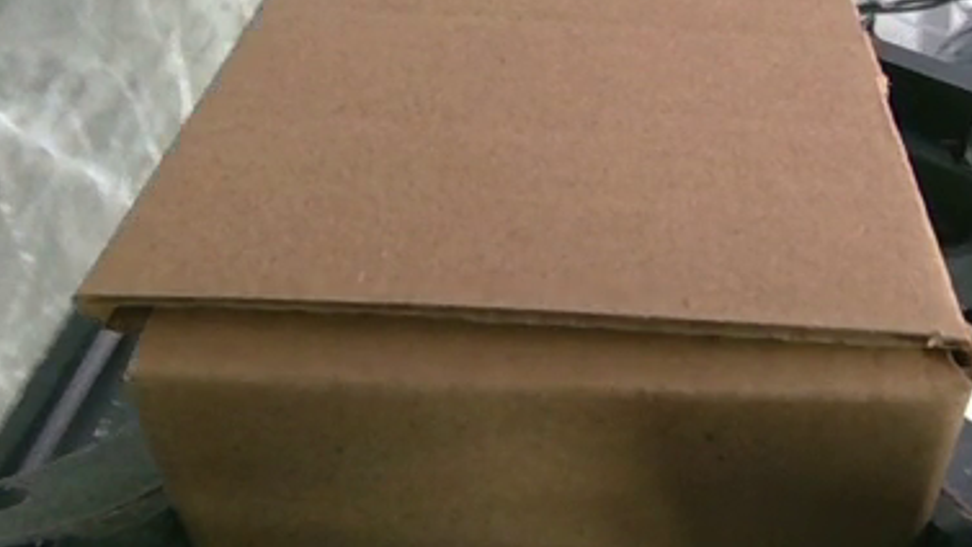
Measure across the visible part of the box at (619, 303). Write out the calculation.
Physical span ≈ 5.7 cm
Edges: (162, 470), (916, 195)
Span in the image = sqrt((916 - 162)^2 + (470 - 195)^2) = 803 px
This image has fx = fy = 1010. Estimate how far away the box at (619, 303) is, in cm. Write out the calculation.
Depth = focal length * physical span / span in the image = 1010 * 5.7 / 803 = 7.2 cm
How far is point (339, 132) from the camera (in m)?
0.080
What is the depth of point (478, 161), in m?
0.078
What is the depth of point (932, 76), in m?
0.245
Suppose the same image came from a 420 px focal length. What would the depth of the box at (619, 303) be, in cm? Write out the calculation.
Depth = focal length * physical span / span in the image = 420 * 5.7 / 803 = 3.0 cm
